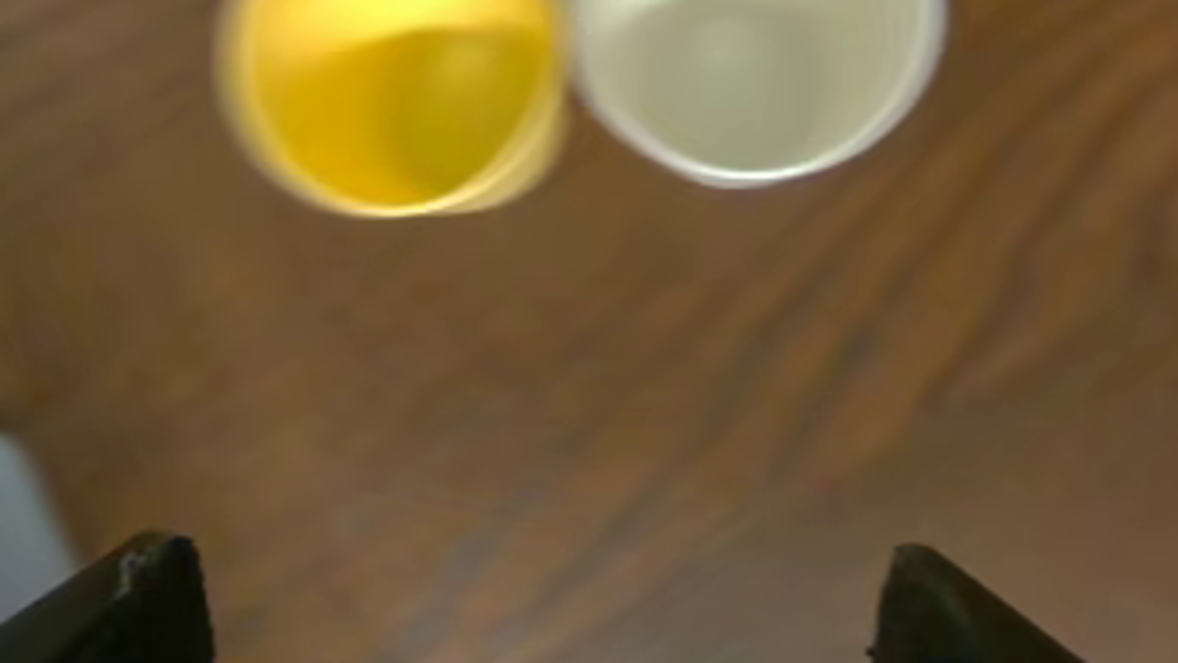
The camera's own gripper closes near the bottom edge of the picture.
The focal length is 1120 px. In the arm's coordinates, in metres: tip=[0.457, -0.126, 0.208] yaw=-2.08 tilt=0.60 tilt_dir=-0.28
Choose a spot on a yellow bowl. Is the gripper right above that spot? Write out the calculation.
Yellow bowl: pixel (393, 63)
Going straight down, the gripper lands at: (649, 470)
Error right in the picture ≈ -0.071 m
Error up in the picture ≈ 0.113 m
Picture right, in the arm's axes = (cos(yaw), sin(yaw)) = (cos(-2.08), sin(-2.08)) = (-0.487, -0.873)
Picture up, in the arm's axes = (-sin(yaw), cos(yaw)) = (0.873, -0.487)
Move = error right × picture right + error up × picture up = -0.071 × (-0.487, -0.873) + 0.113 × (0.873, -0.487) = (0.133, 0.007) m
New position = tip + move = (0.457, -0.126) + (0.133, 0.007) = (0.590, -0.119) m
Length of the move = √(0.133² + 0.007²) = 0.133 m
Lined up (within 0.02 m)? 0.133 ≥ 0.02, so no
